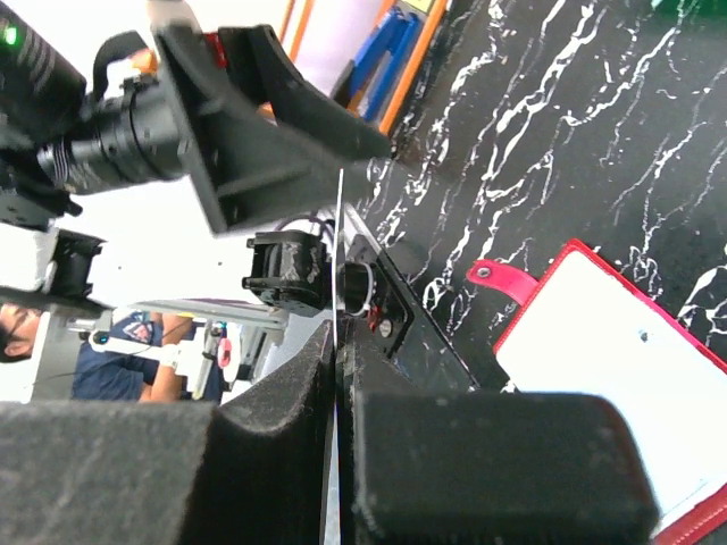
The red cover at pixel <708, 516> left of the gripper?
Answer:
No.
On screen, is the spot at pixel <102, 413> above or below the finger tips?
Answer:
Below.
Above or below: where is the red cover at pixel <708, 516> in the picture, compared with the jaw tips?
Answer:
Below.
